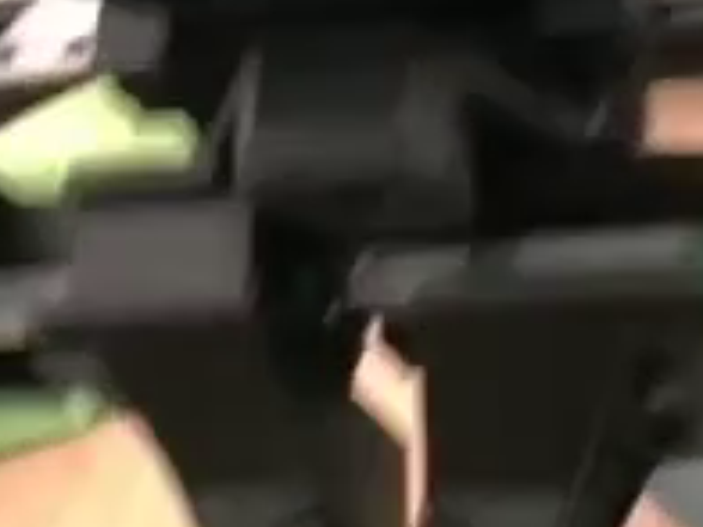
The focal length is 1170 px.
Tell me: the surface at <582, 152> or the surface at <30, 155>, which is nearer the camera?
surface at <582, 152>

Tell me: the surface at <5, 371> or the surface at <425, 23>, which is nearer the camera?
surface at <425, 23>

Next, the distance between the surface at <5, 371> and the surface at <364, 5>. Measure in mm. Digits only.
94

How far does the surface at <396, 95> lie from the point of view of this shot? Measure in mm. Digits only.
121

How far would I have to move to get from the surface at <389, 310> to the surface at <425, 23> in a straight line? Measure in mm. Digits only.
30

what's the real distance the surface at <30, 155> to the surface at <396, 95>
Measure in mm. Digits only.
237

